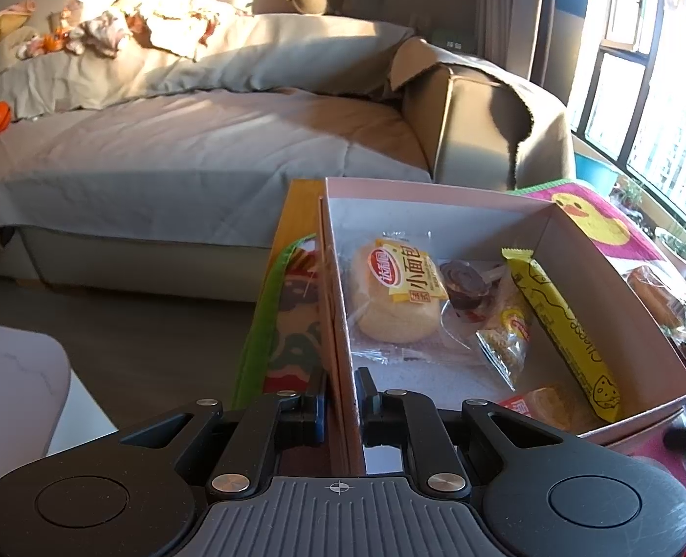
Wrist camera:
How far would I have to move to get from the pink box at pixel (435, 201) to point (617, 227) in a straight line? Round it. Answer: 14 inches
In terms of distance from the camera, does the pink box at pixel (435, 201) exceed point (387, 146)? Answer: no
Work out whether point (605, 126) or point (626, 408) is the more distant one. Answer: point (605, 126)
Range to point (617, 227)? Round it. Answer: 16 inches
